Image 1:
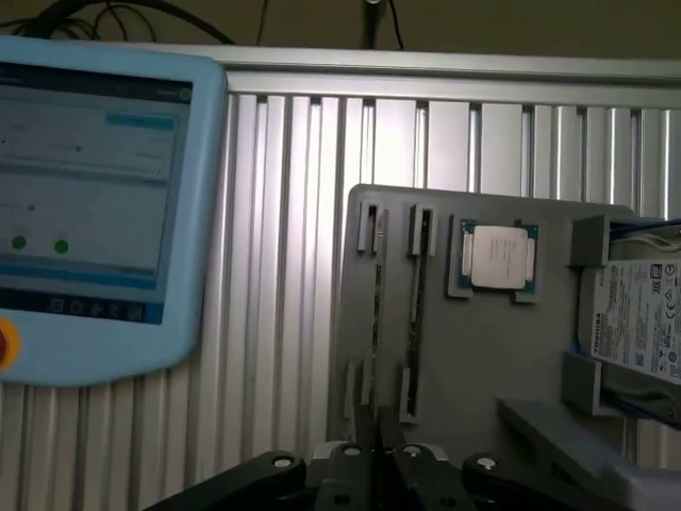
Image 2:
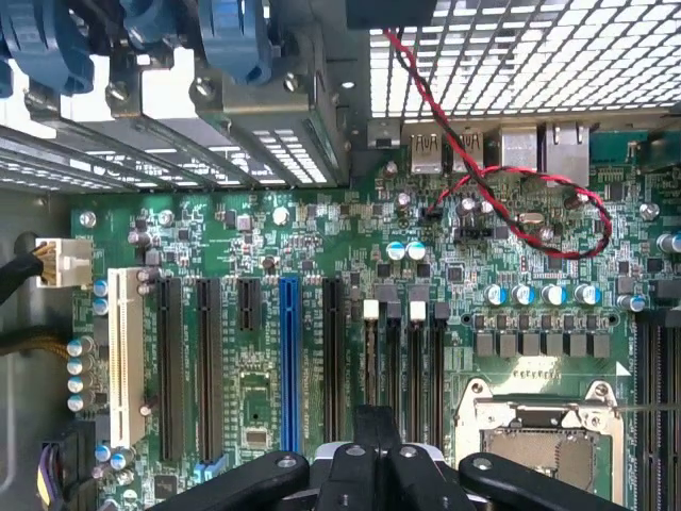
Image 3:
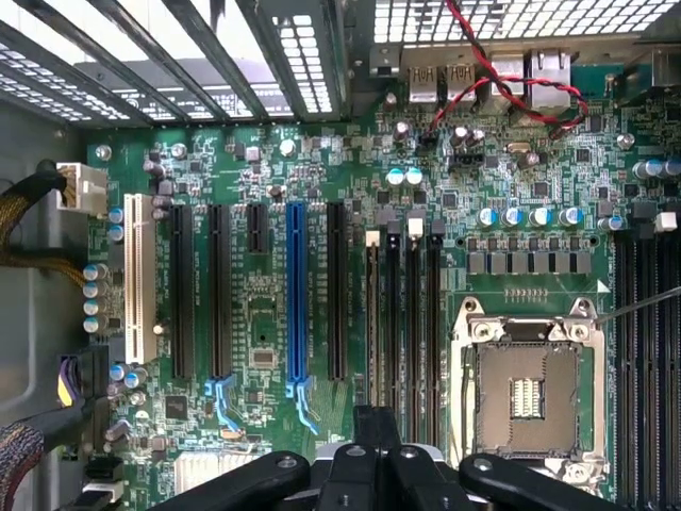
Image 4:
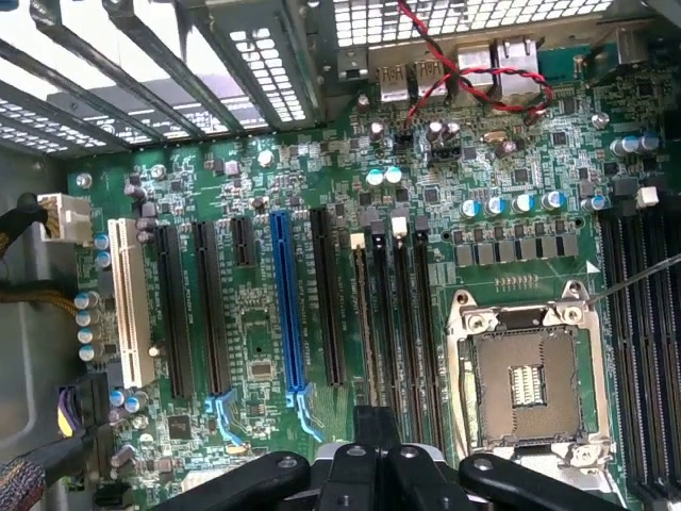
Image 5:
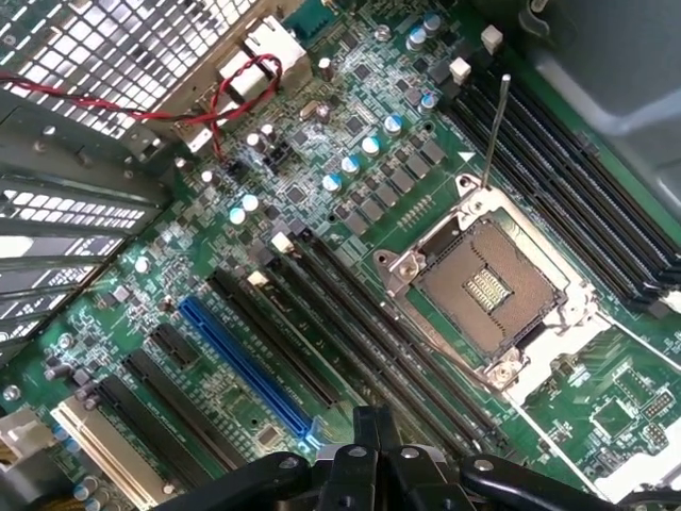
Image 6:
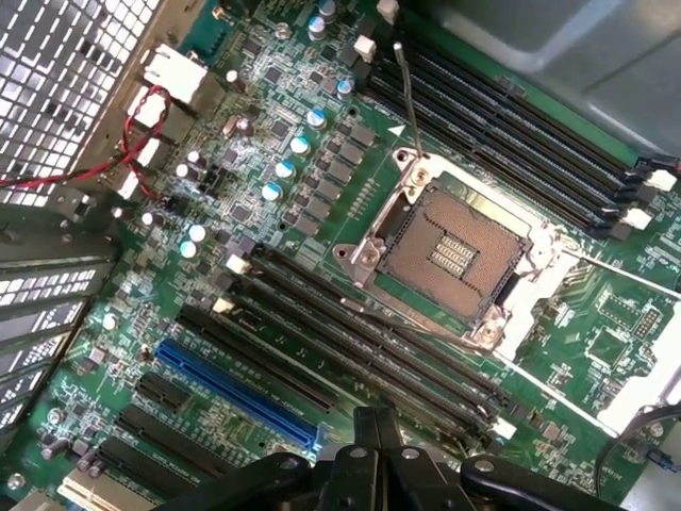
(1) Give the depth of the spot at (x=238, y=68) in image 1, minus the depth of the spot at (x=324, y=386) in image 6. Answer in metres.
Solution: 0.101 m
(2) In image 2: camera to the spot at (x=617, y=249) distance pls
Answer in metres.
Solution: 0.192 m
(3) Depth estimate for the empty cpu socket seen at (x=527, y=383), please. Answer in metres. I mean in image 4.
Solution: 0.211 m
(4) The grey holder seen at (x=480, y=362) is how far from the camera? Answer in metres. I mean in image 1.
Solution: 0.296 m
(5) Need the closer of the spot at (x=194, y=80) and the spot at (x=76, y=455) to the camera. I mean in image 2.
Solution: the spot at (x=194, y=80)
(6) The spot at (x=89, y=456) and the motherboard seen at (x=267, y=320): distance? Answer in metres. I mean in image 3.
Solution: 0.121 m
